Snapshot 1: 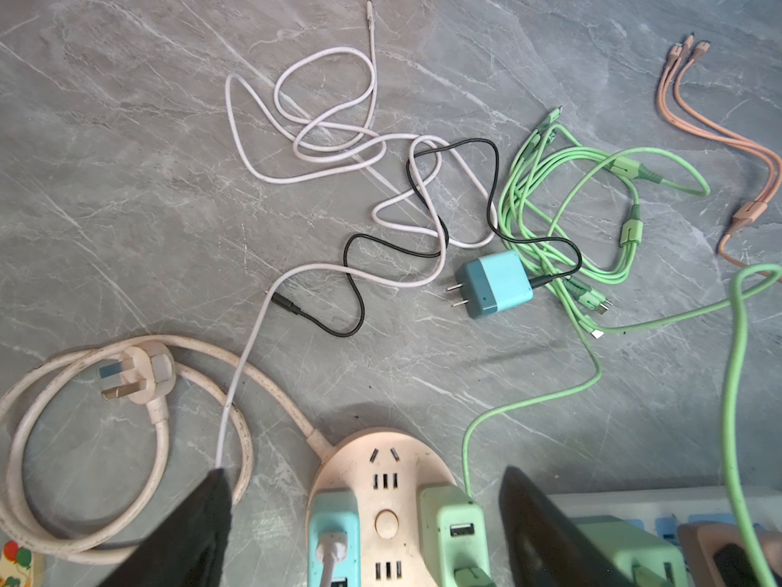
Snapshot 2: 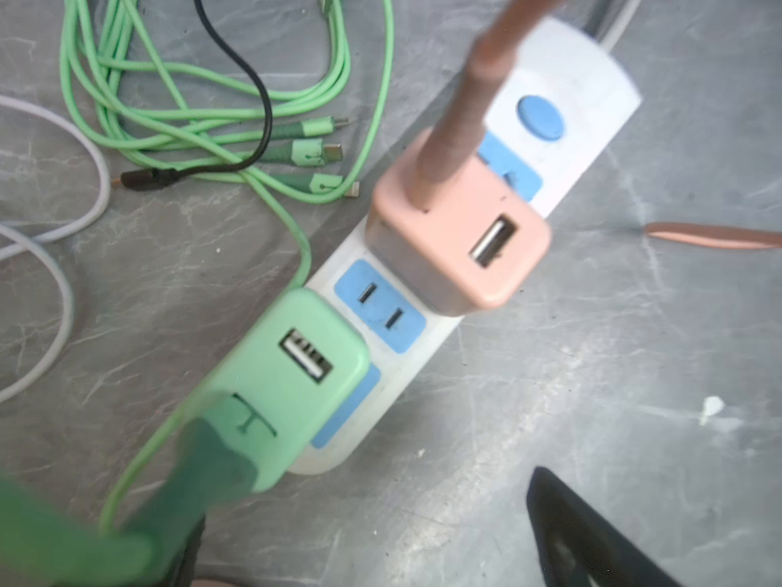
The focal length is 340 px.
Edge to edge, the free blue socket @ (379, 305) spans 1.7 centimetres.
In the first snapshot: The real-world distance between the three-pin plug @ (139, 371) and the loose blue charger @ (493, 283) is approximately 25.0 centimetres.
